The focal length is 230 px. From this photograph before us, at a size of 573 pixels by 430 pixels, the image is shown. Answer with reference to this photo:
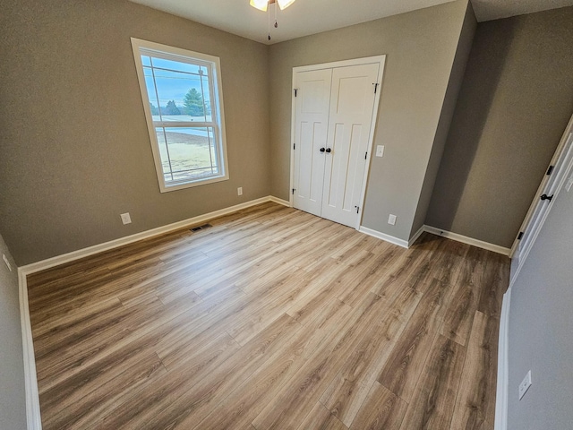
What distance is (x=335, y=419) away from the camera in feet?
3.85

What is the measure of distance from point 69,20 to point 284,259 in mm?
2880

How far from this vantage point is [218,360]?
57.1 inches

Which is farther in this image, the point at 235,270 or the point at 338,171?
the point at 338,171

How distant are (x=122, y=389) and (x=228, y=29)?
12.0 feet

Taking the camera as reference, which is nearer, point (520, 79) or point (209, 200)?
point (520, 79)

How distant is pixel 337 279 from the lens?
221 cm

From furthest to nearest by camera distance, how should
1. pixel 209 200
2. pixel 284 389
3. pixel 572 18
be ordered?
pixel 209 200 → pixel 572 18 → pixel 284 389

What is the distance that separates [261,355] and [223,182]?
259 cm

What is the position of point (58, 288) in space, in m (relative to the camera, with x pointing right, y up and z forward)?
(-2.02, -0.65, 2.01)

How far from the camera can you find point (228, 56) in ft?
9.96

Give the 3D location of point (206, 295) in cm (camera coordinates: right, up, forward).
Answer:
(-70, -70, 198)

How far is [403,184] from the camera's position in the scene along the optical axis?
8.64ft

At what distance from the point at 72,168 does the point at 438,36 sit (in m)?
3.68

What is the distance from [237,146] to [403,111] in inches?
89.8

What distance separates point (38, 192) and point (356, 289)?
306 cm

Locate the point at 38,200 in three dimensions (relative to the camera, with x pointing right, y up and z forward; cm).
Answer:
(-229, 14, 209)

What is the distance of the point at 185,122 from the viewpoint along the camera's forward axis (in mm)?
2887

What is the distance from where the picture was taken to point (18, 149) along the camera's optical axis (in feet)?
6.29

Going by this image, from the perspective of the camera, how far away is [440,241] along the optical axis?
295cm

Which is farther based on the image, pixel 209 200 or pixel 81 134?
pixel 209 200

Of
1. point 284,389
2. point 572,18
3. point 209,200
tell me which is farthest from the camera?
point 209,200

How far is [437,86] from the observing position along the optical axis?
2.18 meters
